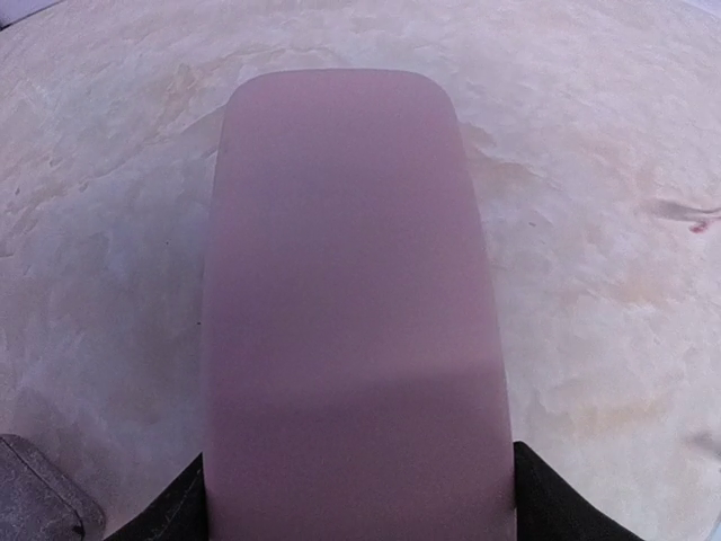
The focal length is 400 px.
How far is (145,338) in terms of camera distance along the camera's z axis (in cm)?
14.3

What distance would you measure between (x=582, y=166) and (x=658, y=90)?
105mm

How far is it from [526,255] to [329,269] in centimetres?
9.7

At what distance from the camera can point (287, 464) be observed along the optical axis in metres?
0.073

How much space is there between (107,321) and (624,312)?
219mm

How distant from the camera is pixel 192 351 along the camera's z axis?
0.141 metres

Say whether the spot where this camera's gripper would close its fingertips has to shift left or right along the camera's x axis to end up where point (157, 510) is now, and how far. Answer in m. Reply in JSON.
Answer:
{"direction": "left", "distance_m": 0.042}

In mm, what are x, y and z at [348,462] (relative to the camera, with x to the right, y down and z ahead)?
(-3, 39, 74)

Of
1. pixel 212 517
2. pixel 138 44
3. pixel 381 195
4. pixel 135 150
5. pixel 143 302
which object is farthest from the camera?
pixel 138 44

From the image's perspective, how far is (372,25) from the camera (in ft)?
0.633

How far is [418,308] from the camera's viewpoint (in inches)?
3.36

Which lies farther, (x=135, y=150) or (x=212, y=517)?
(x=135, y=150)

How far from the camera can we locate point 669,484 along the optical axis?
0.386ft

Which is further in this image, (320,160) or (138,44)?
(138,44)

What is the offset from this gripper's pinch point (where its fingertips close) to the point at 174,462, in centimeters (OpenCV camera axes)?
(-7.2, 2.2, 3.4)

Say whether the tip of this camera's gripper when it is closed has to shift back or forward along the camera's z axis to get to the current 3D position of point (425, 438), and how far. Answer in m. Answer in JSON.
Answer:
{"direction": "back", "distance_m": 0.018}

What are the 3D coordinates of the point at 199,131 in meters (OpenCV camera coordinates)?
(-0.077, -0.067, 0.172)

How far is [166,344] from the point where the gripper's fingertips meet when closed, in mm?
94

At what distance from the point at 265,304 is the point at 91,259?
125mm

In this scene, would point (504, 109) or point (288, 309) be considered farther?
point (504, 109)

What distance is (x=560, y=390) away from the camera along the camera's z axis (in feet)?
0.439

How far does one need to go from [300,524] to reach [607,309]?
14.0 centimetres

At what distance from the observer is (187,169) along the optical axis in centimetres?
16.6

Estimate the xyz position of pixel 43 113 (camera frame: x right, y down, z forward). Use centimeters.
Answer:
(-20.7, -10.3, 18.7)

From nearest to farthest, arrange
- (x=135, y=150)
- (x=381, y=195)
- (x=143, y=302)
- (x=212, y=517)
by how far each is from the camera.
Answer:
(x=212, y=517) → (x=381, y=195) → (x=143, y=302) → (x=135, y=150)

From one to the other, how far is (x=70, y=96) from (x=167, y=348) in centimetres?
18.5

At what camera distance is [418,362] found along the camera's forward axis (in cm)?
8.2
